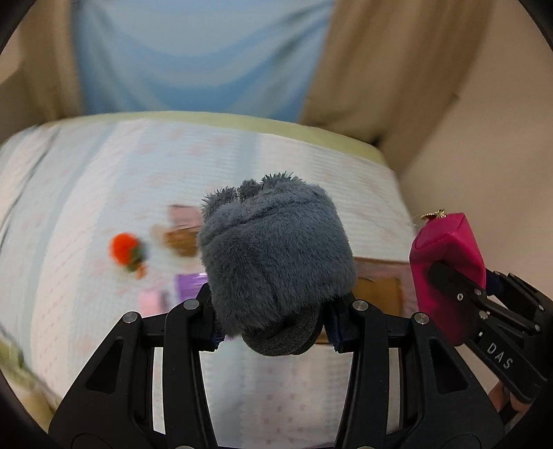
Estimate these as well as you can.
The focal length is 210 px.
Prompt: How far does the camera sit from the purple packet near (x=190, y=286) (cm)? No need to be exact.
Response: approximately 41 cm

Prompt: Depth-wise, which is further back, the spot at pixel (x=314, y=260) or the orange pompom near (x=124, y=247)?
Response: the orange pompom near (x=124, y=247)

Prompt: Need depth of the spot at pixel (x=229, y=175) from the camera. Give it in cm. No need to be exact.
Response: approximately 61 cm

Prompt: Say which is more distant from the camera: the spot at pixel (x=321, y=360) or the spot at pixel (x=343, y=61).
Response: the spot at pixel (x=343, y=61)

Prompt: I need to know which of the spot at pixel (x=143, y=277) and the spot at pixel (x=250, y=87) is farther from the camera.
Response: the spot at pixel (x=250, y=87)

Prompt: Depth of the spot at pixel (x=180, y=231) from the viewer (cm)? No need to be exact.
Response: approximately 44 cm

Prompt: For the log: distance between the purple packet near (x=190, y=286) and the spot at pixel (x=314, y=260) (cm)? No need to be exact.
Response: approximately 41 cm

